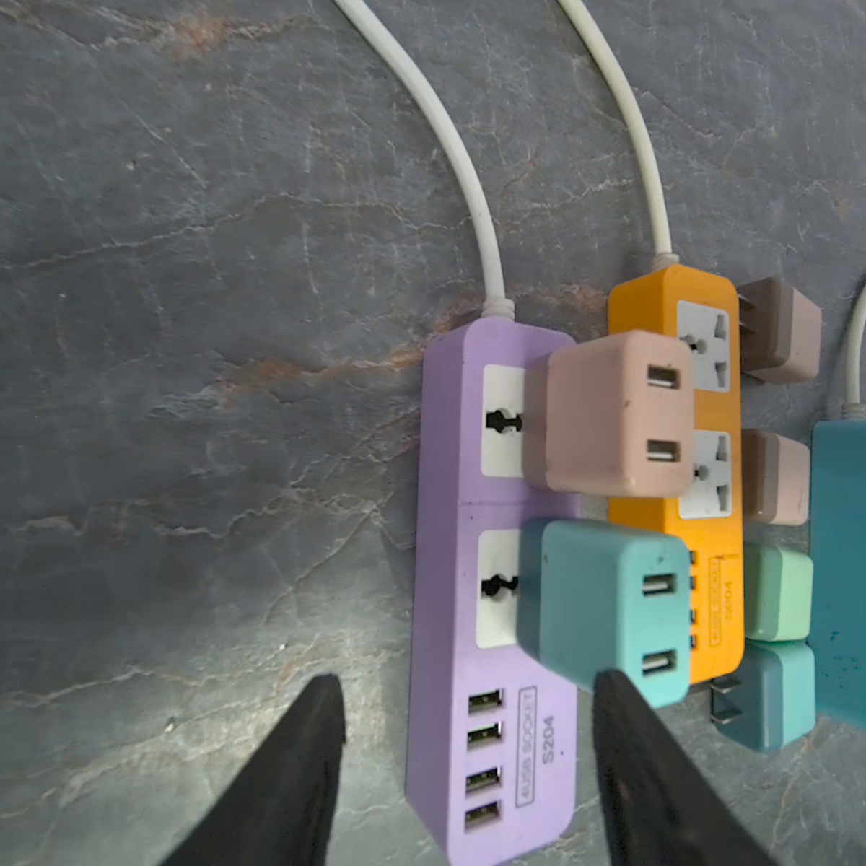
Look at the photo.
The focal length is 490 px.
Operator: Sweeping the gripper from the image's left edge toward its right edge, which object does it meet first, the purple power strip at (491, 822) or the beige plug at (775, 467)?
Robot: the purple power strip
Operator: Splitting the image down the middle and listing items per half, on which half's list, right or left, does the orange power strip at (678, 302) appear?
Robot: right
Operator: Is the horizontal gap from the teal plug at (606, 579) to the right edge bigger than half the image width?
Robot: no
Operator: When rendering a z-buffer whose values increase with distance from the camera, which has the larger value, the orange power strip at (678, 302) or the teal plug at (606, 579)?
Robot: the orange power strip
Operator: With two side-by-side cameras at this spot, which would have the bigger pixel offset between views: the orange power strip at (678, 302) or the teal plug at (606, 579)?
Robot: the teal plug
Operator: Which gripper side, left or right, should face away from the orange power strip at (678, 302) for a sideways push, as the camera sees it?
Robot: left
